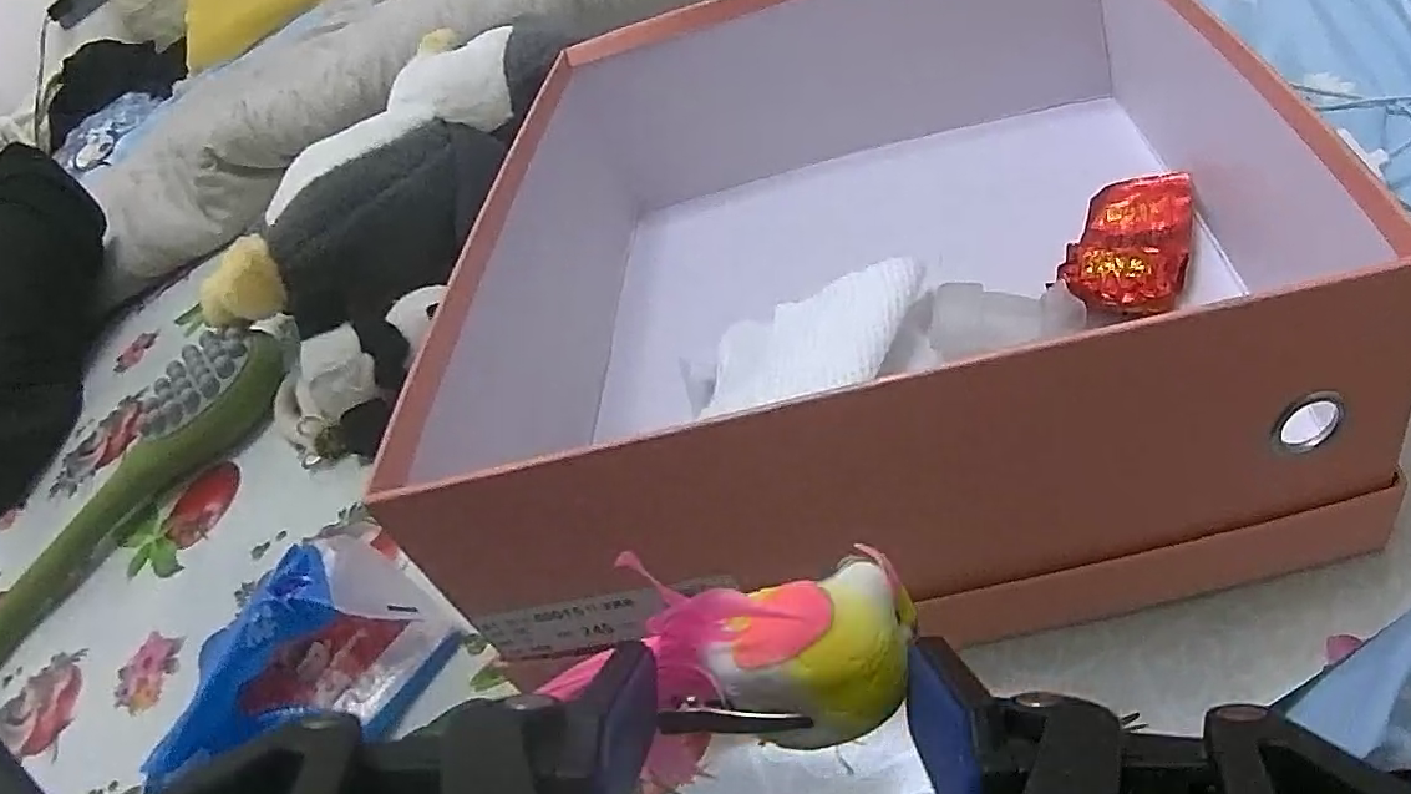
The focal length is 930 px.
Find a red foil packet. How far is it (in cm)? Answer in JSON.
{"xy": [1131, 263], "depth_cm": 36.0}
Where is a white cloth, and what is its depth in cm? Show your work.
Location: (826, 342)
Edge pixels: (711, 391), (913, 303)
Apparent size = √((913 - 711)² + (391 - 303)²) = 220 px
Physical size ≈ 9.2 cm
Distance = focal length · physical size / apparent size = 930 · 9.2 / 220 = 38.9 cm
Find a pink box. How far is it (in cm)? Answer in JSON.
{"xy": [937, 100], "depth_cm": 49.9}
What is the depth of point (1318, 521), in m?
0.249
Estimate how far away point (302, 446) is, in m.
0.500
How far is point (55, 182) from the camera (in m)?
0.648
